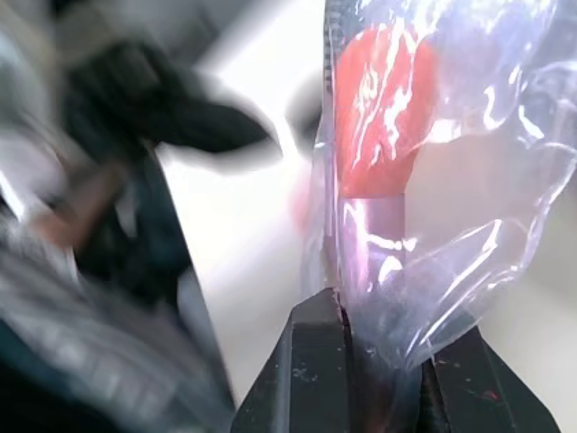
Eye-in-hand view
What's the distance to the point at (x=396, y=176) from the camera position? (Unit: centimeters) It's about 7.1 centimeters away.
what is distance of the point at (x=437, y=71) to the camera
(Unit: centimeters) About 7.5 centimeters from the camera.
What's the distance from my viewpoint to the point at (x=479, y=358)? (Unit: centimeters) The point at (x=479, y=358) sits about 6.5 centimeters away.
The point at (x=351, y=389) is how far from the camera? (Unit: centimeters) It's about 6.4 centimeters away.
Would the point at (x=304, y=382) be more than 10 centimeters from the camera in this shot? no
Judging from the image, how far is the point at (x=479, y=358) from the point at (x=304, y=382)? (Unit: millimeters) They're about 22 millimeters apart.
